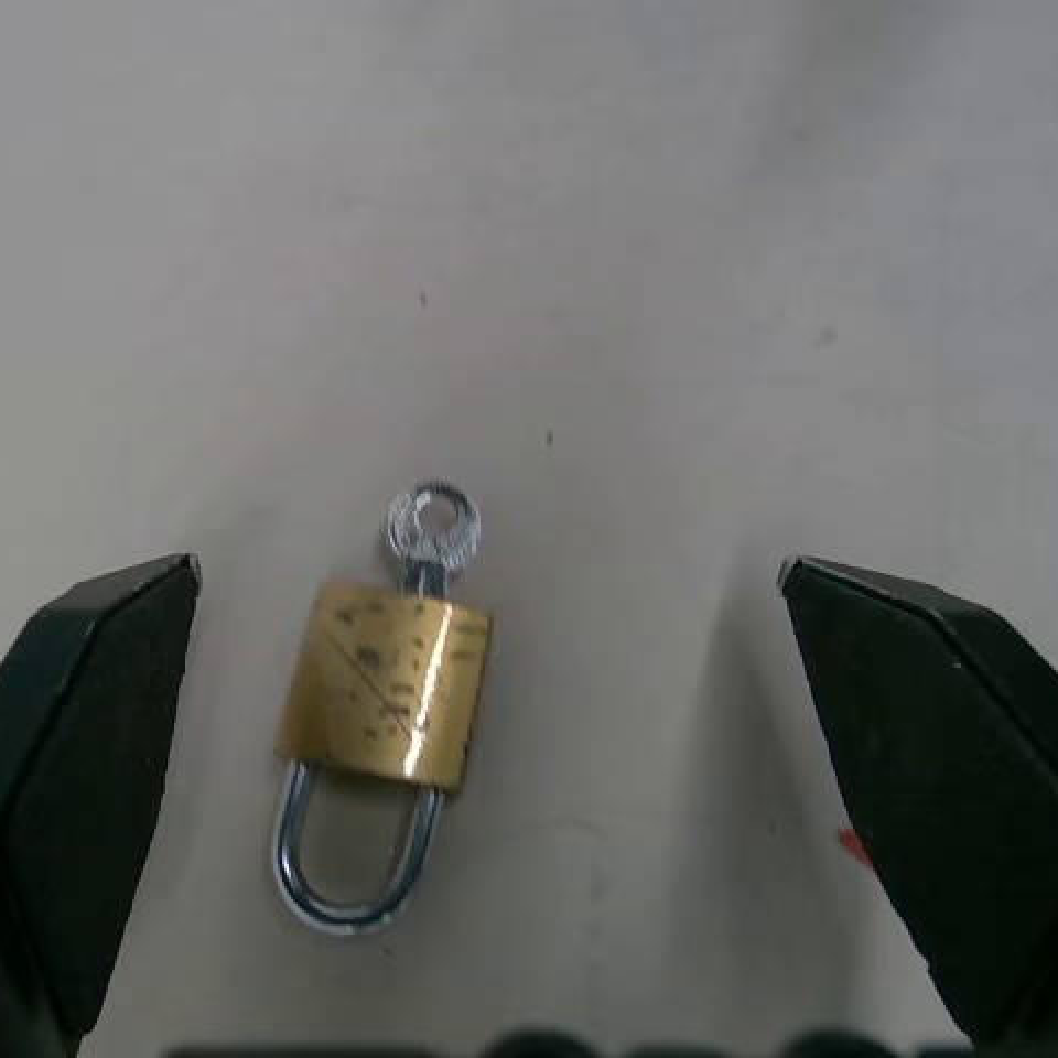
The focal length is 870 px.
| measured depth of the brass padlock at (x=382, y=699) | 9.7 cm |
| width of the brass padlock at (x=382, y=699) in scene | 2.1 cm |
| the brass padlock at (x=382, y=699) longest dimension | 5.4 cm |
